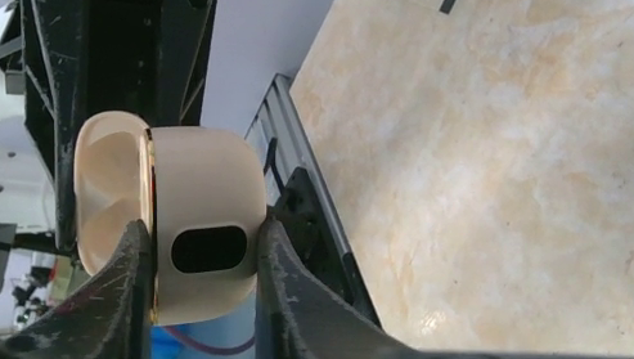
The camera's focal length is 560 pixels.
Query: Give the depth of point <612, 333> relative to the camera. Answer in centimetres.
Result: 28.5
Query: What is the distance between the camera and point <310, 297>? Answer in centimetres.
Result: 9.6
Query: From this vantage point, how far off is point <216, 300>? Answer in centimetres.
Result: 12.8
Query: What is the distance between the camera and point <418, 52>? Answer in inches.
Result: 19.2
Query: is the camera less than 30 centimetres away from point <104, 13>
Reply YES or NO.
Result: YES
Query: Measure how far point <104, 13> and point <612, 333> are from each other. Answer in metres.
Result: 0.265
